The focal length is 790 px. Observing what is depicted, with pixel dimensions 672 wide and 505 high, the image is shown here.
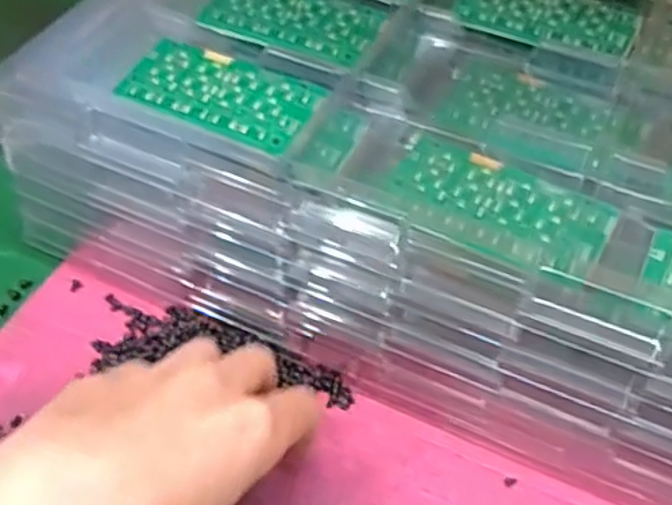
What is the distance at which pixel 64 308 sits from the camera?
0.401m

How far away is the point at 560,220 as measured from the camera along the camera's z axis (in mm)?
331

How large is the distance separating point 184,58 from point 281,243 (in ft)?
0.369

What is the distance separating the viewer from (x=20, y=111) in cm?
35.9

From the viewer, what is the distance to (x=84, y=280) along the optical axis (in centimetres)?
41.4

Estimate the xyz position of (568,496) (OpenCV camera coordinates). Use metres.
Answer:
(0.099, 0.103, 0.339)

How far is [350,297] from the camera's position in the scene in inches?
13.45

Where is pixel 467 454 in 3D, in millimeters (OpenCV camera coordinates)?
(58, 89, 354)

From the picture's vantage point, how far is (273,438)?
0.267 m

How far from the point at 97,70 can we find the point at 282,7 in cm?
10.4

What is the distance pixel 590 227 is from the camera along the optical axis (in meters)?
0.328

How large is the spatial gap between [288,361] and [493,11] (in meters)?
0.215

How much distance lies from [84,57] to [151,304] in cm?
12.6

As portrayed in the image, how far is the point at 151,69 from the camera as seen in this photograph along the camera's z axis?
14.81 inches

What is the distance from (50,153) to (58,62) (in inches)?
1.68

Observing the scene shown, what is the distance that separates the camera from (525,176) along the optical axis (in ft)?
1.145

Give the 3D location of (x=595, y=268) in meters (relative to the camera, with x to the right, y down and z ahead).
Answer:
(0.104, 0.006, 0.318)

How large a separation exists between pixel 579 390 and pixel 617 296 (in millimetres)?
40
